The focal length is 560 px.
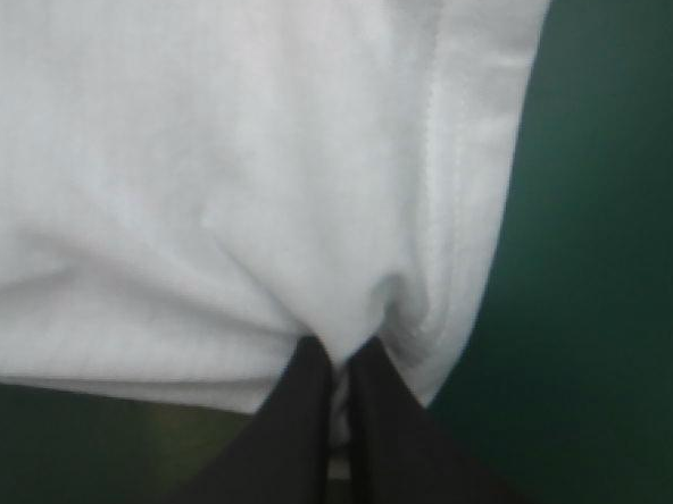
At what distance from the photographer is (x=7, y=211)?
112mm

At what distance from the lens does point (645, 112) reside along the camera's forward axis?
0.106 metres

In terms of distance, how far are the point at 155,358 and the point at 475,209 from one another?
72 millimetres

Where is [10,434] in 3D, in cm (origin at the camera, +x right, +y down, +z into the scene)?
(-6.6, 3.7, 11.7)

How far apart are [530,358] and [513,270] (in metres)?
0.019

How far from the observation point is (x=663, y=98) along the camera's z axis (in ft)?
0.345

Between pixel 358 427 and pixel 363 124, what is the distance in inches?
2.17

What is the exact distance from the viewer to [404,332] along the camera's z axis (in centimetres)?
11.7

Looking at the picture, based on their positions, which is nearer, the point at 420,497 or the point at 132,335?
the point at 420,497

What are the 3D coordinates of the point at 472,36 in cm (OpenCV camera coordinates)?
(2.6, -4.1, 10.5)

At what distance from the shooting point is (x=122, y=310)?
118mm

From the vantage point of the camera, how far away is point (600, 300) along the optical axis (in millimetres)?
113

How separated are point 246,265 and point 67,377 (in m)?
0.043

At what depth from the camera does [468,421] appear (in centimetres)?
11.8

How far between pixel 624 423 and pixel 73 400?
11.2cm

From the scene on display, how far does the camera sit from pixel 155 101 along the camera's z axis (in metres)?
0.111

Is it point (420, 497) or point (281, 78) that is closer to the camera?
point (420, 497)

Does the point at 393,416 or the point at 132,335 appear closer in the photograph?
the point at 393,416

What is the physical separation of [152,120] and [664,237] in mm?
103

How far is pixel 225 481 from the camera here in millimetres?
69

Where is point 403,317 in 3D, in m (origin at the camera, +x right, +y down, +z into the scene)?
(0.014, 0.013, 0.116)
